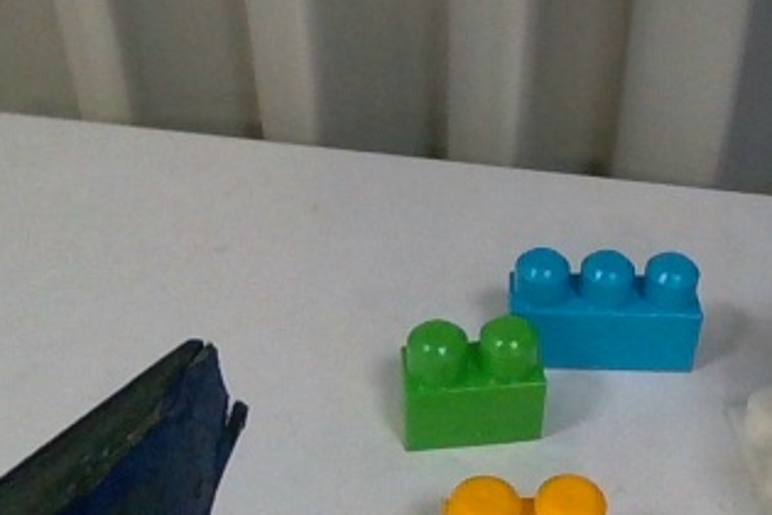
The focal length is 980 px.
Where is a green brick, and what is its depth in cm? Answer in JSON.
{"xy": [471, 391], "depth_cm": 43.6}
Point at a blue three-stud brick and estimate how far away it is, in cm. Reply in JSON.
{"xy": [604, 317], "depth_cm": 48.5}
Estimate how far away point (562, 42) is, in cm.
68.4
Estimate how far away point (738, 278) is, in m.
0.588
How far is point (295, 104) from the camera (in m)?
0.708
